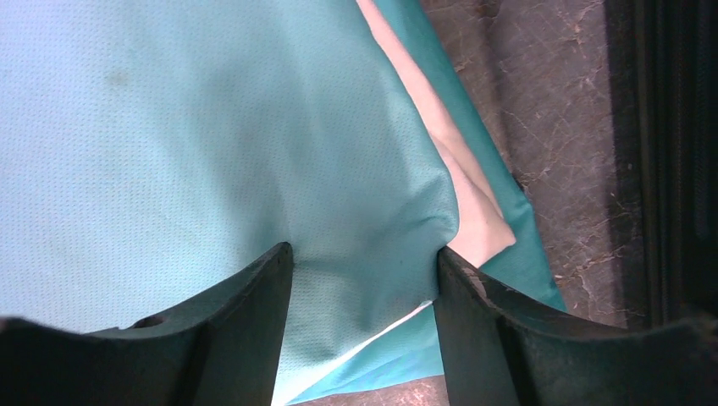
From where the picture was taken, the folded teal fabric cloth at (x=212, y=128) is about 13.8 centimeters away.
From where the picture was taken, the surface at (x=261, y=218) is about 14.9 centimeters away.
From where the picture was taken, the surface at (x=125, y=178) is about 14.0 centimeters away.
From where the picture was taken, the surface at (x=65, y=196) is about 14.0 centimeters away.
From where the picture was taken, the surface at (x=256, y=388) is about 9.9 centimeters away.
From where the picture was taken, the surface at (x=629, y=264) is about 19.6 centimeters away.
